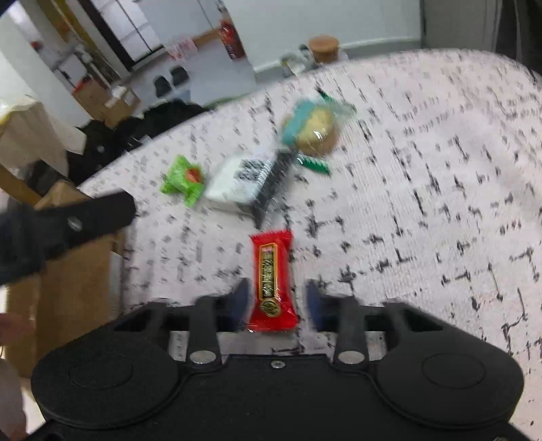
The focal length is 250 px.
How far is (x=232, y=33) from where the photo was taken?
3.853 ft

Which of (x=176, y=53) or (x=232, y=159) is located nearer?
(x=232, y=159)

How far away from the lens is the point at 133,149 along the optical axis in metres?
0.809

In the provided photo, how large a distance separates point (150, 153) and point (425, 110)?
327 millimetres

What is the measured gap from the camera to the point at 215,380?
0.158ft

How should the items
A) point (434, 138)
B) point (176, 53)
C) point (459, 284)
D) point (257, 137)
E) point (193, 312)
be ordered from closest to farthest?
point (193, 312), point (459, 284), point (434, 138), point (257, 137), point (176, 53)

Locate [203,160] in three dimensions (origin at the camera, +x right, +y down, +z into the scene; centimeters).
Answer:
(-8.0, -6.8, 26.0)

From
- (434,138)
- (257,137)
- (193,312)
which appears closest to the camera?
(193,312)

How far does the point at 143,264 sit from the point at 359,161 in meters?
0.221

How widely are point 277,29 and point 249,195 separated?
1153 millimetres

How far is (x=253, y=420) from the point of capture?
0.037 m

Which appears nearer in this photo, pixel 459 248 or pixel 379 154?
pixel 459 248

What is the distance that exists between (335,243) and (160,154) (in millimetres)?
247

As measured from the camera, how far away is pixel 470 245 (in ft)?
0.442

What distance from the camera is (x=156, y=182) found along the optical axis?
27.4 centimetres

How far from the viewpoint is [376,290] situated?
0.488 feet

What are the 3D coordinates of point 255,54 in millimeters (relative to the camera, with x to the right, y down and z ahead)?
(-110, -830, 1039)

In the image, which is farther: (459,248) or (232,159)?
(232,159)

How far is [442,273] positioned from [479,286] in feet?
0.099

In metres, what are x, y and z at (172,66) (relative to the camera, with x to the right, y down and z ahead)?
(-0.909, -1.350, 1.740)

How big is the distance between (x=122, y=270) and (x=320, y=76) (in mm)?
315

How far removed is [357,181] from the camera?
0.187 meters

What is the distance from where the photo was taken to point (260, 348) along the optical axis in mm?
155
